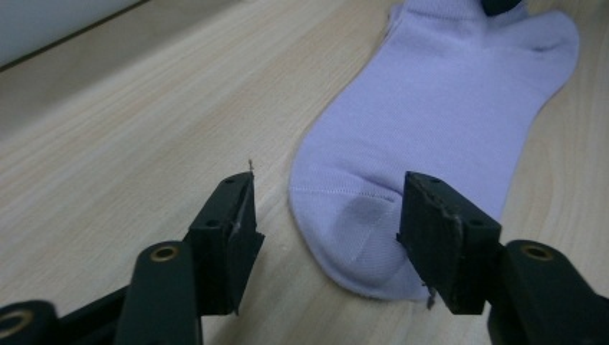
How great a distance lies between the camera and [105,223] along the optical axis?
4.33 inches

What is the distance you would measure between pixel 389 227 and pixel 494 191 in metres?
0.061

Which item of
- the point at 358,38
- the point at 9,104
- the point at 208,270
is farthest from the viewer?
the point at 358,38

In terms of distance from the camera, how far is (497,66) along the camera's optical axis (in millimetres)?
173

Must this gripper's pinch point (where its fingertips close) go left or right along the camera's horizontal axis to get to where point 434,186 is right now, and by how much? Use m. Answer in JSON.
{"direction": "right", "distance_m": 0.027}

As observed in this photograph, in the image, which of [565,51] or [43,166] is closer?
[43,166]

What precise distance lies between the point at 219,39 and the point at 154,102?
0.162ft

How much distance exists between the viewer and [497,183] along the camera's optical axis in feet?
0.455

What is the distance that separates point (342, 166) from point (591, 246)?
0.112 meters

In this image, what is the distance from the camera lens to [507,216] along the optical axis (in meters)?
0.134

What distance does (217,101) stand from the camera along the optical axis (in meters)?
0.141

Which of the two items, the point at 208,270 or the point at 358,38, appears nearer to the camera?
the point at 208,270

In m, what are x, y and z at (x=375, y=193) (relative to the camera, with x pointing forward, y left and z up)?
(0.125, -0.028, -0.008)

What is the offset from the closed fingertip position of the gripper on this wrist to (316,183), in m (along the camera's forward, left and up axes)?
(0.012, 0.005, 0.003)

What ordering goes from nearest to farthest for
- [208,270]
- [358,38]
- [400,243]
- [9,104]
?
[208,270] < [400,243] < [9,104] < [358,38]

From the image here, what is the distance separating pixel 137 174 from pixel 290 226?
6.3 centimetres

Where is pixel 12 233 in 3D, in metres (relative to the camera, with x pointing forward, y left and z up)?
(0.104, 0.098, -0.020)

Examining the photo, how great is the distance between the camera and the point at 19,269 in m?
0.100

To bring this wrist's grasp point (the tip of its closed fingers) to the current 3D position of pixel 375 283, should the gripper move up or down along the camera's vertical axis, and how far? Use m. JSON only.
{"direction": "down", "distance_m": 0.032}

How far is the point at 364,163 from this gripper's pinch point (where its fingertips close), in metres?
0.026

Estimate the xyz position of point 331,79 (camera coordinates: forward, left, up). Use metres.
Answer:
(0.157, -0.013, 0.047)

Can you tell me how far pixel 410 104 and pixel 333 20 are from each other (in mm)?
69

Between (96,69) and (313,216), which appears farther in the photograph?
(96,69)

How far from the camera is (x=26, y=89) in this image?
0.427 feet

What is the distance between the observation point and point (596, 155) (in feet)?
0.518

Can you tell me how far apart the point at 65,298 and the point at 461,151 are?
0.163 m

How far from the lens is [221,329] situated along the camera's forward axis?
10.0 cm
